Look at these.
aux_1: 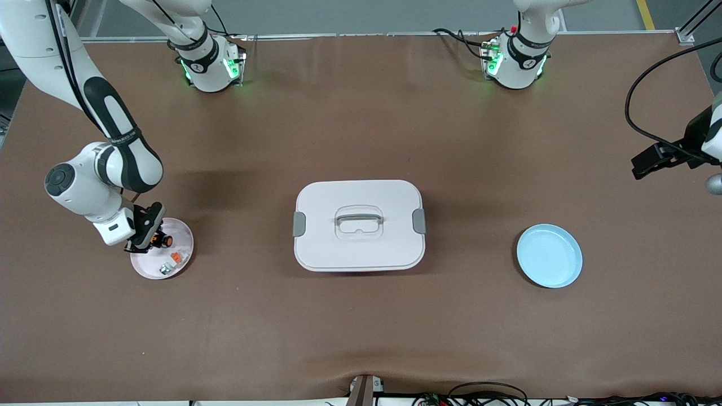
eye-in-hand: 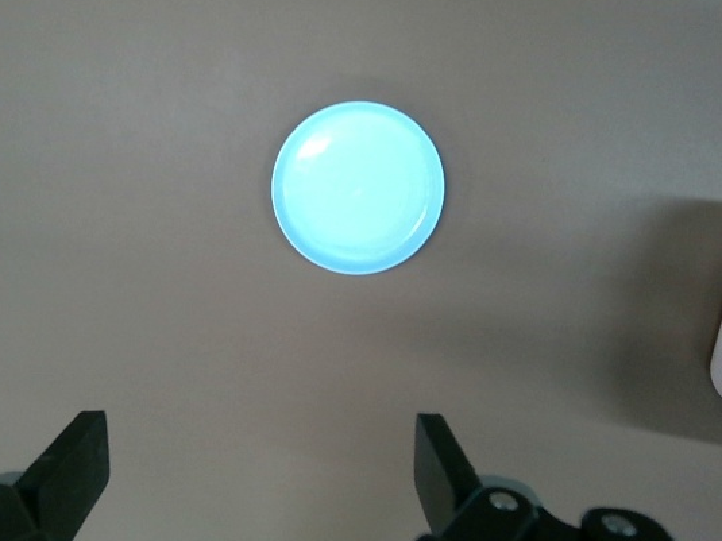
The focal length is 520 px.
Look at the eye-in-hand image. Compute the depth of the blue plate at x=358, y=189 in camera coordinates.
57.8 cm

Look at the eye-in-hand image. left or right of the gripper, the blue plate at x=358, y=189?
right

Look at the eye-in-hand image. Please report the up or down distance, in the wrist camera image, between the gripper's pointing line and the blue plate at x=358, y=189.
up: 8.6 cm

